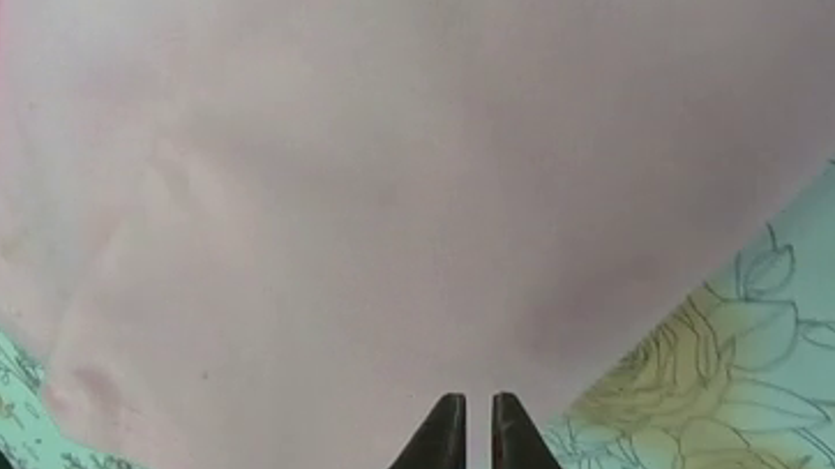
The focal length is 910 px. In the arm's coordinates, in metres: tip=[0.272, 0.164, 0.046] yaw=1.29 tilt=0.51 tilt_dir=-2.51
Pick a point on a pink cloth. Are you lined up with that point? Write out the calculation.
Pink cloth: at (404, 54)
Going straight down, the gripper lands at: (554, 301)
Gap right in the picture ≈ -0.030 m
Gap up in the picture ≈ 0.046 m
Picture right, in the arm's axes = (cos(yaw), sin(yaw)) = (cos(1.29), sin(1.29)) = (0.277, 0.961)
Picture up, in the arm's axes = (-sin(yaw), cos(yaw)) = (-0.961, 0.277)
Move = gap right × picture right + gap up × picture up = -0.030 × (0.277, 0.961) + 0.046 × (-0.961, 0.277) = (-0.053, -0.016) m
New position = tip + move = (0.272, 0.164) + (-0.053, -0.016) = (0.219, 0.148) m
Distance to move = √((-0.053)² + (-0.016)²) = 0.055 m
Lined up (within 0.02 m)? 0.055 ≥ 0.02, so no
